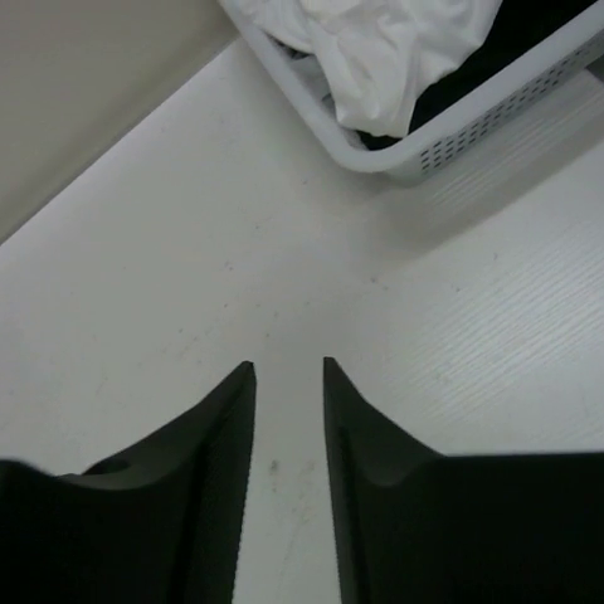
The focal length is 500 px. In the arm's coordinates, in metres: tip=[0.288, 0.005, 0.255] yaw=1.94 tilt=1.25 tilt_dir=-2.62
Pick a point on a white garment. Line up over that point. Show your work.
White garment: at (381, 50)
Spot straight below the gripper: (442, 432)
Gap right in the image ≈ 0.007 m (measured in the arm's xy plane; from this camera angle, the point appears left of the landing spot)
Gap up in the image ≈ 0.243 m
Image right, in the arm's axes = (cos(yaw), sin(yaw)) = (cos(1.94), sin(1.94)) = (-0.361, 0.933)
Image up, in the arm's axes = (-sin(yaw), cos(yaw)) = (-0.933, -0.361)
Move = gap right * image right + gap up * image up = 0.007 * (-0.361, 0.933) + 0.243 * (-0.933, -0.361) = (-0.229, -0.081) m
New position = tip + move = (0.288, 0.005) + (-0.229, -0.081) = (0.059, -0.076) m
Length of the move = sqrt((-0.229)^2 + (-0.081)^2) = 0.243 m
Lined up before the move (within 0.02 m)? 0.243 >= 0.02, so no
